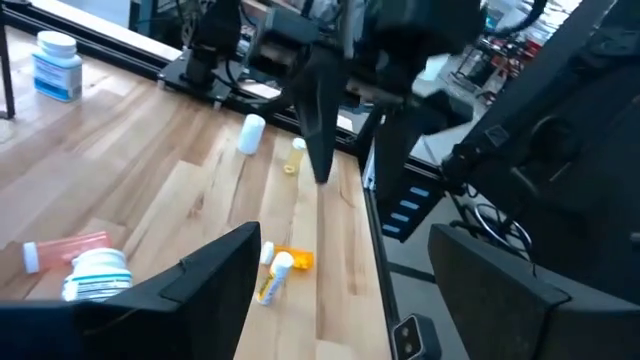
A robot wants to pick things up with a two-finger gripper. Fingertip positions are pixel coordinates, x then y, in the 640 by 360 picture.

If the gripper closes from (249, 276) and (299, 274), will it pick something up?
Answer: Yes

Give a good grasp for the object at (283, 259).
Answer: [[258, 267], [292, 286]]

